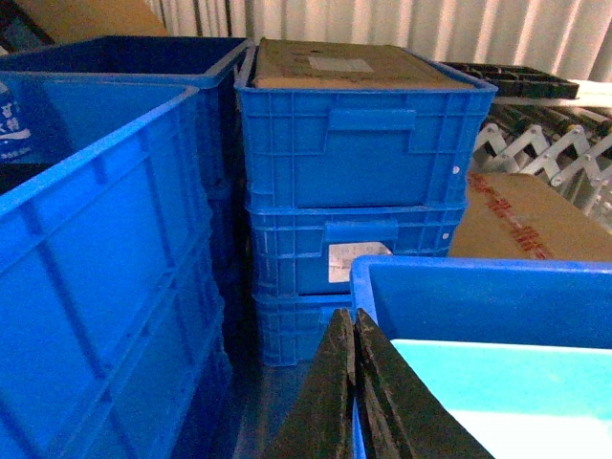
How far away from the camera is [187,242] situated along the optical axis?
436 mm

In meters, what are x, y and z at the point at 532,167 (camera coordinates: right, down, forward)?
(0.563, -0.190, 1.021)

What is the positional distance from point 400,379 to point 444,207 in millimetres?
502

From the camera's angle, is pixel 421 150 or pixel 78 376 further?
pixel 421 150

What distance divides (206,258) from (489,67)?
1.14 m

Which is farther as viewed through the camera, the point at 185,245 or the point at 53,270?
the point at 185,245

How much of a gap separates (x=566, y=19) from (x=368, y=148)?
131.0 cm

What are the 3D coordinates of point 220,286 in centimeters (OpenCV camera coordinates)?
(-15.2, 7.3, 61.1)

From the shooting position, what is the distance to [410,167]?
0.51m

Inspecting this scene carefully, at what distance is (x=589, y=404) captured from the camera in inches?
16.19

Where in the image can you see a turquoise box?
(497, 382)

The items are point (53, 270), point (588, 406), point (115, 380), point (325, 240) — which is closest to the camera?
point (53, 270)

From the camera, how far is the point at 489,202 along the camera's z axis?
2.835ft

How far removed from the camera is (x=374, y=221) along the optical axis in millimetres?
541

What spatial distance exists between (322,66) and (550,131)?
729 mm

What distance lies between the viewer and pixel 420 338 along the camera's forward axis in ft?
1.42

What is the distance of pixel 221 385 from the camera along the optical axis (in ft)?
2.00

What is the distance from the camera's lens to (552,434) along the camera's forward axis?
0.40m
